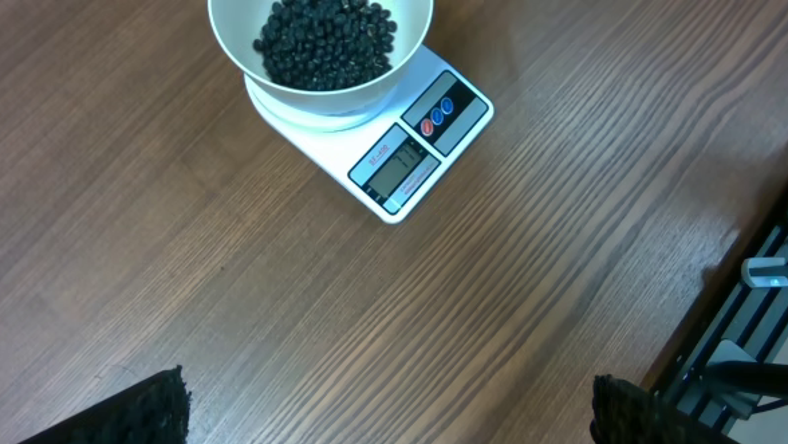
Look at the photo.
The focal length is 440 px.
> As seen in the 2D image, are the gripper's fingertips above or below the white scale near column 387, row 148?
In the 2D image, the gripper's fingertips are below the white scale near column 387, row 148.
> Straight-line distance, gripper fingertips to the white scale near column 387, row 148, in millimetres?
My estimate: 312 millimetres.
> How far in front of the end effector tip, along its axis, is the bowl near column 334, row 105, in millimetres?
Roughly 269 millimetres ahead of the tips.
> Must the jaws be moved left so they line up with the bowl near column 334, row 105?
Yes.
